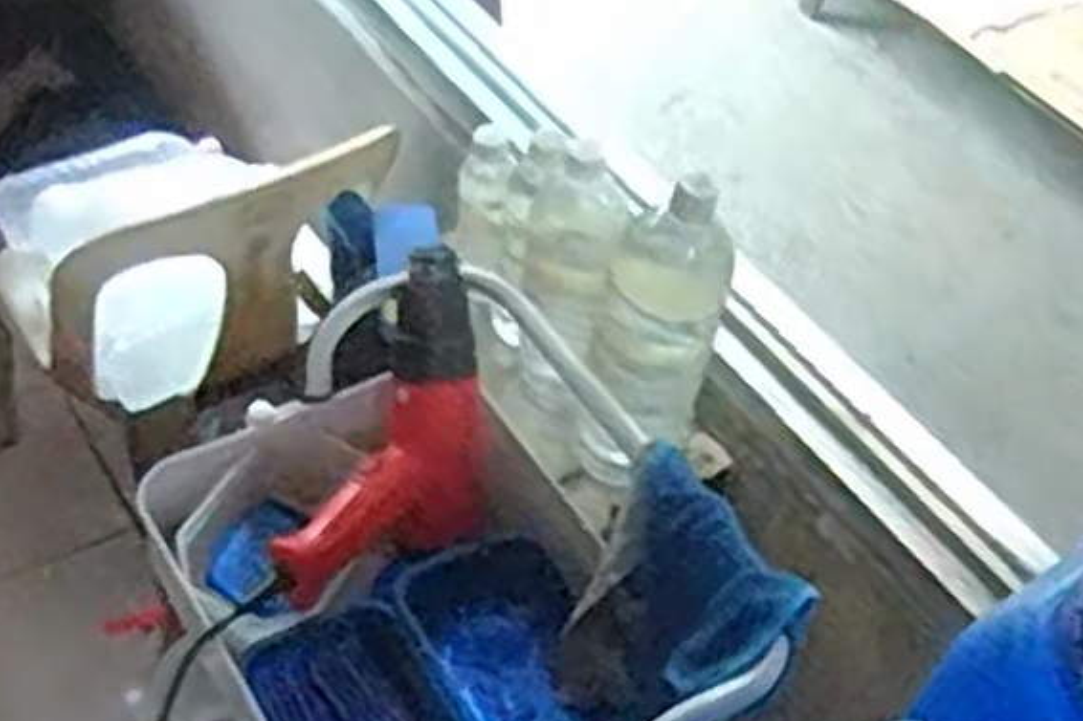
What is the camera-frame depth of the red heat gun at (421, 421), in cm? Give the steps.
Edge pixels: (459, 261), (295, 608)
Actual size parallel to the image plane ≈ 28.7 cm
Apparent size = √((459 − 295)² + (608 − 261)²) = 384 px
Focal length ≈ 1420 px
Distance = focal length × actual size / apparent size = 1420 × 28.7 / 384 = 106.1 cm
